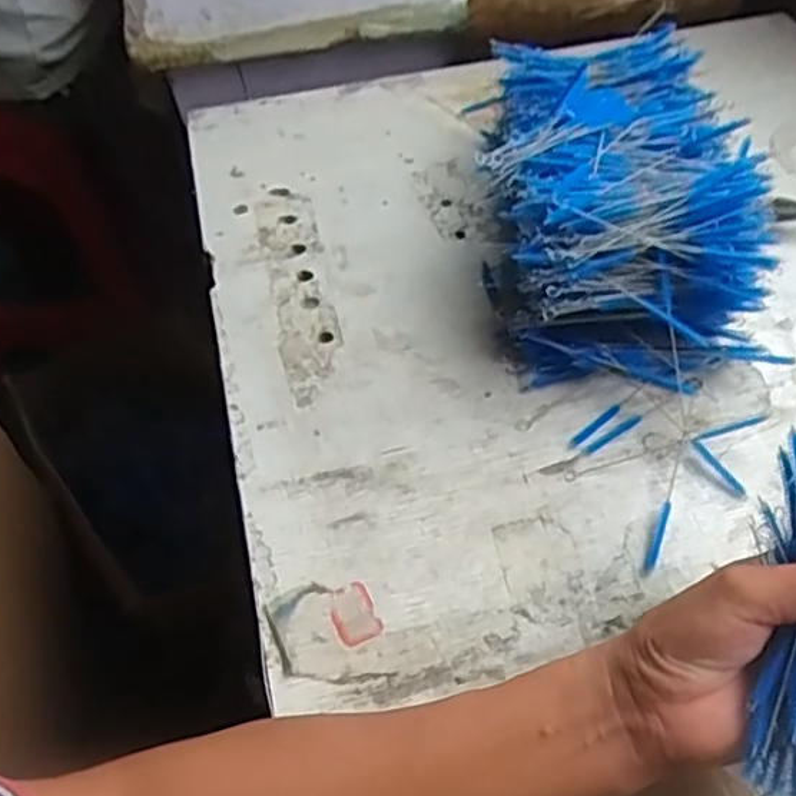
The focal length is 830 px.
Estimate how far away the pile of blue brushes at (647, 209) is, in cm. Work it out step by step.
Opposite edges: (668, 24), (666, 389)
Real size ≈ 25.9 cm
Apparent size = √((668 - 666)² + (389 - 24)²) = 365 px
Distance = focal length · real size / apparent size = 830 · 25.9 / 365 = 58.9 cm
